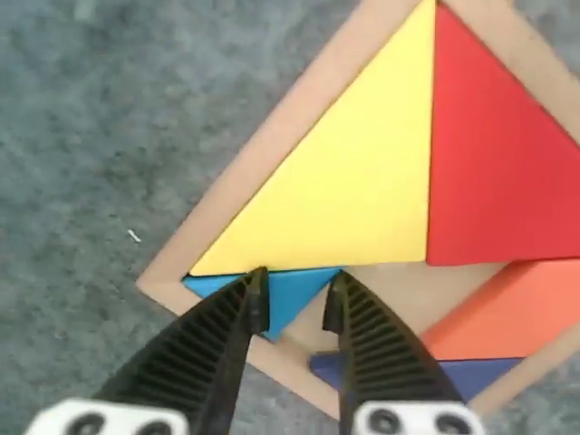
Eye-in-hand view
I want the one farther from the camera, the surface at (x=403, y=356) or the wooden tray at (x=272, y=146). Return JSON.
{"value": "wooden tray at (x=272, y=146)"}
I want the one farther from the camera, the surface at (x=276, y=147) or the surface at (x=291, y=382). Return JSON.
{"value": "surface at (x=291, y=382)"}
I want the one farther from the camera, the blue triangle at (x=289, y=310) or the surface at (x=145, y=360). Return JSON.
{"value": "blue triangle at (x=289, y=310)"}
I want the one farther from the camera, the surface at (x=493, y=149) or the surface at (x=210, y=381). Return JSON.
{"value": "surface at (x=493, y=149)"}
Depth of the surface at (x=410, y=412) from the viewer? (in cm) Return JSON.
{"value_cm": 7.4}
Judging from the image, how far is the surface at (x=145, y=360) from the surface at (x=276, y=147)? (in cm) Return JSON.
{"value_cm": 6.2}
